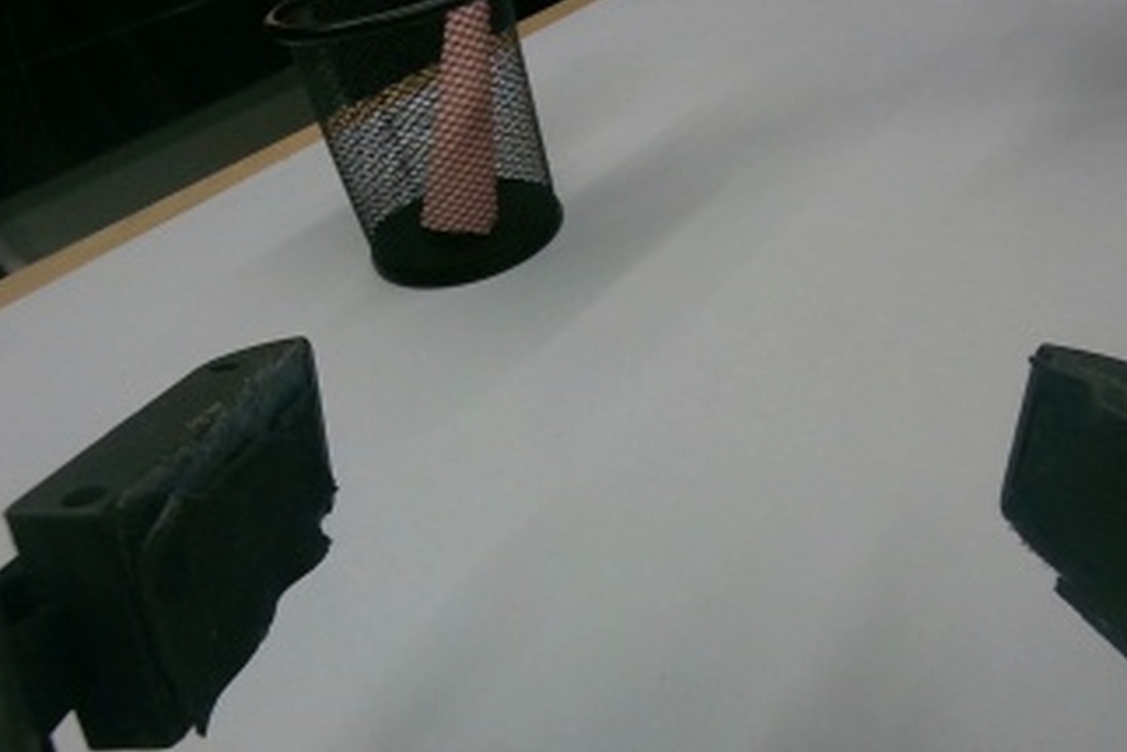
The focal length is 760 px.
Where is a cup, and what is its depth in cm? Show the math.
Position in the image: (421, 134)
Edges: (327, 146), (532, 104)
Apparent size = √((532 - 327)² + (146 - 104)²) = 209 px
True size ≈ 7.7 cm
Distance = focal length × true size / apparent size = 760 × 7.7 / 209 = 28.0 cm
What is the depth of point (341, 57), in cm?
24.4
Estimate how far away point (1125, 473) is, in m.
0.07
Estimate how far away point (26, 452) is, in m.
0.26
